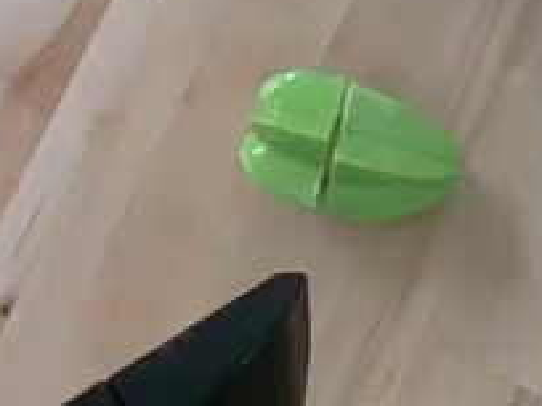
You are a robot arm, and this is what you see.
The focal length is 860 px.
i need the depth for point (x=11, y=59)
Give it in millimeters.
The depth is 368 mm.

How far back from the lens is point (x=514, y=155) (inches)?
It's about 12.7 in away.

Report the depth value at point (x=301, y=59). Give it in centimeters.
Maybe 34.2 cm.

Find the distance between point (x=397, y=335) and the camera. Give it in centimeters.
Approximately 32.9 cm.

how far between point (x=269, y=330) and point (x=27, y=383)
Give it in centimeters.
They're about 29.0 cm apart.

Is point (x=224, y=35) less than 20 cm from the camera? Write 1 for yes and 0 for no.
0

